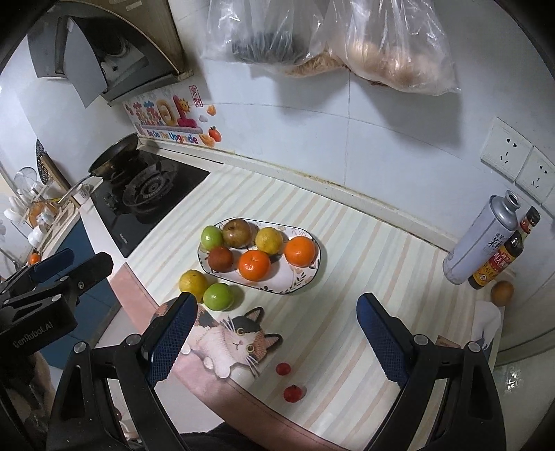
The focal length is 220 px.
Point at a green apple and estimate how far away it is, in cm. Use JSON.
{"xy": [218, 295], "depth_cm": 38.4}
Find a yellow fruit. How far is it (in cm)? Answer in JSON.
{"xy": [192, 283], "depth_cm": 39.7}
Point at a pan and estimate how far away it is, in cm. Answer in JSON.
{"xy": [114, 159], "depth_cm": 69.9}
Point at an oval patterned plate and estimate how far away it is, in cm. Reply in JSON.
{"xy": [295, 281], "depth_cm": 41.7}
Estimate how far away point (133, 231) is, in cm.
58.8
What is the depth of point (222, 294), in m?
0.386
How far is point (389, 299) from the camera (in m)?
0.371
